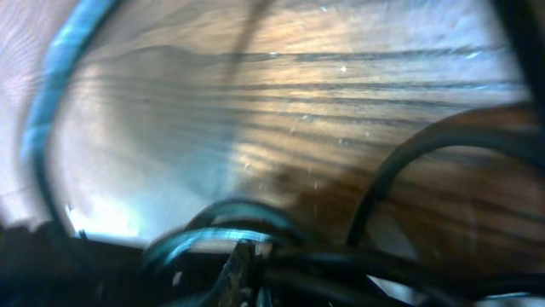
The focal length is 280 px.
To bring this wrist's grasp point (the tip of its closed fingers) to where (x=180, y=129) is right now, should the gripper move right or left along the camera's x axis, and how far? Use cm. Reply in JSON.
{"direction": "left", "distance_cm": 4.3}

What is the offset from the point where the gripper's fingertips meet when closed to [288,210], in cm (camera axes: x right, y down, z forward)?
(0.7, -1.3, 0.7)

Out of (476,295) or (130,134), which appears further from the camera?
(130,134)

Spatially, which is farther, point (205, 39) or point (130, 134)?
point (130, 134)

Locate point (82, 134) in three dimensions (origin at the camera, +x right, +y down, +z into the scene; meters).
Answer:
(-0.187, -0.018, 0.272)

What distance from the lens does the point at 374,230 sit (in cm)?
7.9

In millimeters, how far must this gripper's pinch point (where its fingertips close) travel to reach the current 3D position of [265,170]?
29

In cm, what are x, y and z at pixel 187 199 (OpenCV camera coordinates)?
(-4.8, 2.7, 16.1)

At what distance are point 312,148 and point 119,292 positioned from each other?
0.08 metres

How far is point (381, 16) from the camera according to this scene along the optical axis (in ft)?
0.18

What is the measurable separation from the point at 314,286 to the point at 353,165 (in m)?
0.03

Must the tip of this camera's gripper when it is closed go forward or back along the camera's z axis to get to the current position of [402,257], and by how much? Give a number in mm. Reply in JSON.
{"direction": "back", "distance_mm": 19}

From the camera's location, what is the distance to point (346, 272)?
73 millimetres

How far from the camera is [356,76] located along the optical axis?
64mm

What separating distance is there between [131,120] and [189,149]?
0.06 meters

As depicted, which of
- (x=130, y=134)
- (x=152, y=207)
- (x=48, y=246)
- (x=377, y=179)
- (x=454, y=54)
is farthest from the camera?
(x=152, y=207)

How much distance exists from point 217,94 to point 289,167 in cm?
3.8

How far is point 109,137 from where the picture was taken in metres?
0.22

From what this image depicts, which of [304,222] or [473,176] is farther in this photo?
[304,222]

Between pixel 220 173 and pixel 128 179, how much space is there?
0.472 feet

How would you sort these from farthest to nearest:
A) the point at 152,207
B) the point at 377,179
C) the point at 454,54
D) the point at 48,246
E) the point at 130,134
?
the point at 152,207
the point at 130,134
the point at 48,246
the point at 377,179
the point at 454,54

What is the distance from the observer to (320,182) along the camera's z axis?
0.09 meters

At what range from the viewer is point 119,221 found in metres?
0.32

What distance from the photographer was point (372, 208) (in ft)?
0.25

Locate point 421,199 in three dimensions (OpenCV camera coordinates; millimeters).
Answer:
(36, 11, 66)

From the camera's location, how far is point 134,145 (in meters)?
0.18

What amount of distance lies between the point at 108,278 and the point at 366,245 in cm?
8.6
